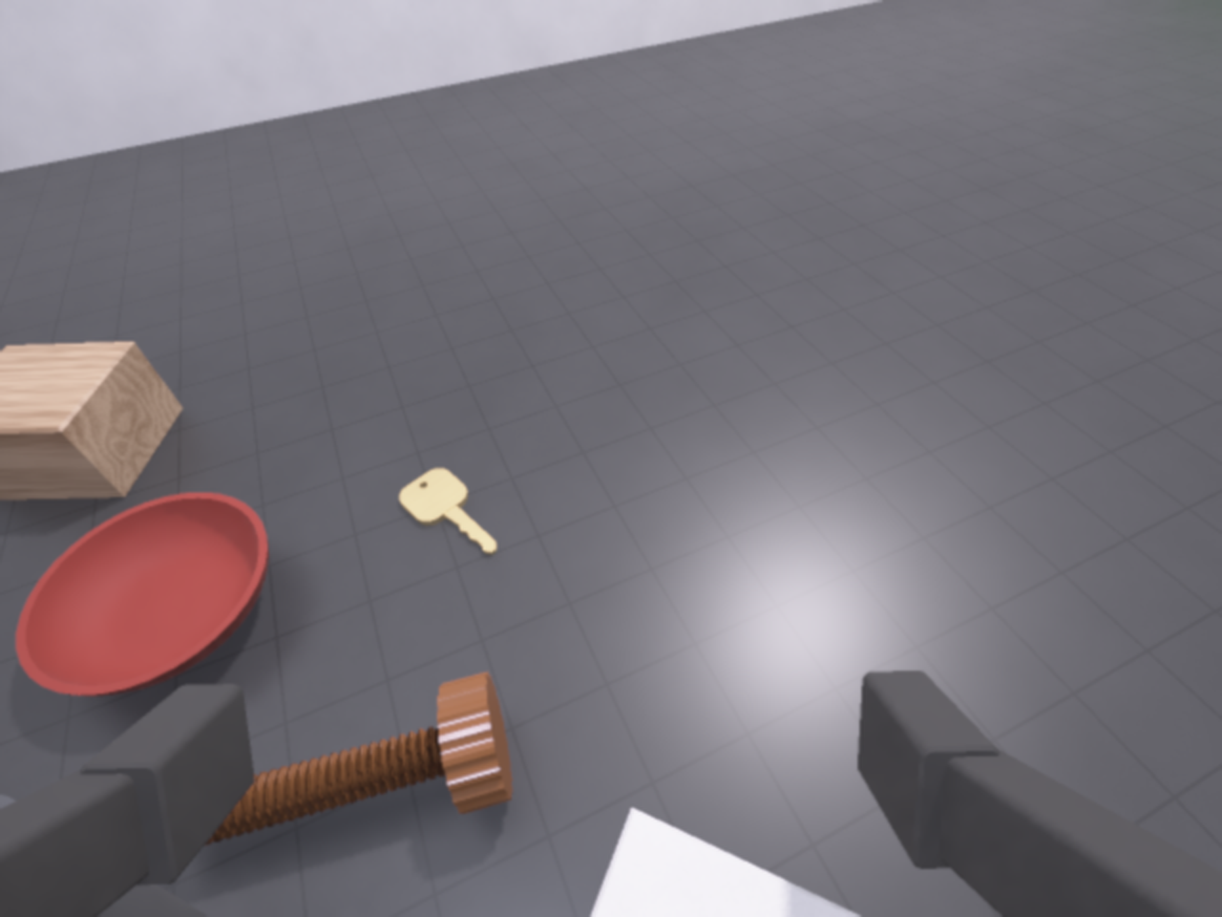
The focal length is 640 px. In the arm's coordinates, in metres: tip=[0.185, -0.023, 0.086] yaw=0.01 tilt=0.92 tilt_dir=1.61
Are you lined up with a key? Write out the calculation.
Key: pixel (443, 505)
Spot straight below the gripper: (596, 865)
Error right in the image ≈ -0.069 m
Error up in the image ≈ 0.139 m
Image right, in the arm's axes = (cos(yaw), sin(yaw)) = (cos(0.01), sin(0.01)) = (1.000, 0.010)
Image up, in the arm's axes = (-sin(yaw), cos(yaw)) = (-0.010, 1.000)
Move = error right × image right + error up × image up = -0.069 × (1.000, 0.010) + 0.139 × (-0.010, 1.000) = (-0.070, 0.138) m
Target = tip + move = (0.185, -0.023) + (-0.070, 0.138) = (0.115, 0.115) m
Distance to move = √((-0.070)² + 0.138²) = 0.155 m
Lined up (within 0.02 m)? 0.155 ≥ 0.02, so no
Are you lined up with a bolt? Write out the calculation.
Bolt: pixel (392, 765)
Spot straight below the gripper: (596, 865)
Error right in the image ≈ -0.060 m
Error up in the image ≈ 0.024 m
Image right, in the arm's axes = (cos(yaw), sin(yaw)) = (cos(0.01), sin(0.01)) = (1.000, 0.010)
Image up, in the arm's axes = (-sin(yaw), cos(yaw)) = (-0.010, 1.000)
Move = error right × image right + error up × image up = -0.060 × (1.000, 0.010) + 0.024 × (-0.010, 1.000) = (-0.060, 0.023) m
Target = tip + move = (0.185, -0.023) + (-0.060, 0.023) = (0.125, 0.000) m
Distance to move = √((-0.060)² + 0.023²) = 0.064 m
Lined up (within 0.02 m)? 0.064 ≥ 0.02, so no
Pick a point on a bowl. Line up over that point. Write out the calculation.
Bowl: pixel (144, 595)
Spot straight below the gripper: (596, 865)
Error right in the image ≈ -0.184 m
Error up in the image ≈ 0.097 m
Image right, in the arm's axes = (cos(yaw), sin(yaw)) = (cos(0.01), sin(0.01)) = (1.000, 0.010)
Image up, in the arm's axes = (-sin(yaw), cos(yaw)) = (-0.010, 1.000)
Move = error right × image right + error up × image up = -0.184 × (1.000, 0.010) + 0.097 × (-0.010, 1.000) = (-0.185, 0.095) m
Target = tip + move = (0.185, -0.023) + (-0.185, 0.095) = (0.000, 0.072) m
Distance to move = √((-0.185)² + 0.095²) = 0.208 m
Lined up to begin with (within 0.02 m)? 0.208 ≥ 0.02, so no
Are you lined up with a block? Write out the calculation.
Block: pixel (79, 419)
Spot straight below the gripper: (596, 865)
Error right in the image ≈ -0.221 m
Error up in the image ≈ 0.162 m
Image right, in the arm's axes = (cos(yaw), sin(yaw)) = (cos(0.01), sin(0.01)) = (1.000, 0.010)
Image up, in the arm's axes = (-sin(yaw), cos(yaw)) = (-0.010, 1.000)
Move = error right × image right + error up × image up = -0.221 × (1.000, 0.010) + 0.162 × (-0.010, 1.000) = (-0.223, 0.160) m
Target = tip + move = (0.185, -0.023) + (-0.223, 0.160) = (-0.038, 0.137) m
Distance to move = √((-0.223)² + 0.160²) = 0.274 m
Lined up (within 0.02 m)? 0.274 ≥ 0.02, so no
